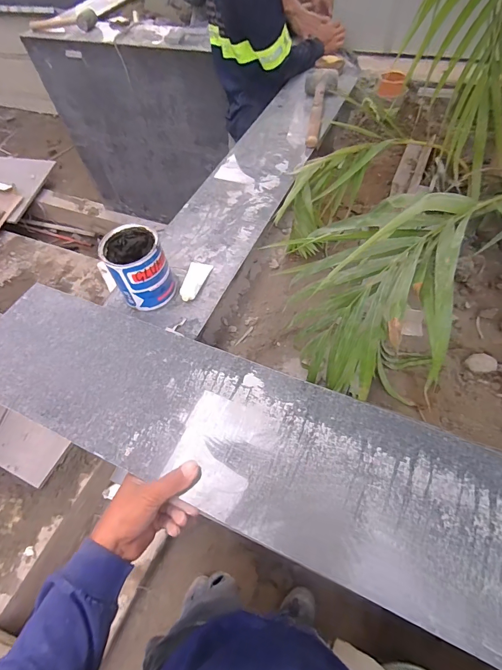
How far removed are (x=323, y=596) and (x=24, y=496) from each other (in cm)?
121.7

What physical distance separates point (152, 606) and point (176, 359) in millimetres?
1161

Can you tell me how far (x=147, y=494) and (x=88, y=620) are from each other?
12.8cm

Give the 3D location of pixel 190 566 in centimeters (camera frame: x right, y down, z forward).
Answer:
(-22.3, 85.1, 130.2)

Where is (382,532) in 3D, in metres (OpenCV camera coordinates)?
(0.151, 0.226, 0.405)

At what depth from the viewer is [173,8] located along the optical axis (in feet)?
5.709

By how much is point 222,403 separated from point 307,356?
16.4cm

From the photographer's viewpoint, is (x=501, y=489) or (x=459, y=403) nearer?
(x=501, y=489)

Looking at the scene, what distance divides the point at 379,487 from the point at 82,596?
351mm

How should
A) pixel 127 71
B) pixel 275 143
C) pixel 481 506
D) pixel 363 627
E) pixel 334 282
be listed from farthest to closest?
pixel 127 71
pixel 363 627
pixel 275 143
pixel 334 282
pixel 481 506

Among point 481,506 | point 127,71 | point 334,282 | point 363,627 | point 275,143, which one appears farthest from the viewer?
point 127,71

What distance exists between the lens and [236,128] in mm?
1290

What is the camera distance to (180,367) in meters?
0.549

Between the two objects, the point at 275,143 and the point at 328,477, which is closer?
the point at 328,477

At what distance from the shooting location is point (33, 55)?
1.597 meters

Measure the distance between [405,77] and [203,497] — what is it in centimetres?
123.7

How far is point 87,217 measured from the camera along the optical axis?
8.218ft

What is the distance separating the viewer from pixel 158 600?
4.098ft

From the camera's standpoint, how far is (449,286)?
39.7 cm

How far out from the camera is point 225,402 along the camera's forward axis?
510 mm

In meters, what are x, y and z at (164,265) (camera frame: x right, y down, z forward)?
(-0.153, -0.122, 0.625)

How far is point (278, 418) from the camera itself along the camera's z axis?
49.1 cm

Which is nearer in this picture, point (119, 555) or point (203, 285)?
point (119, 555)
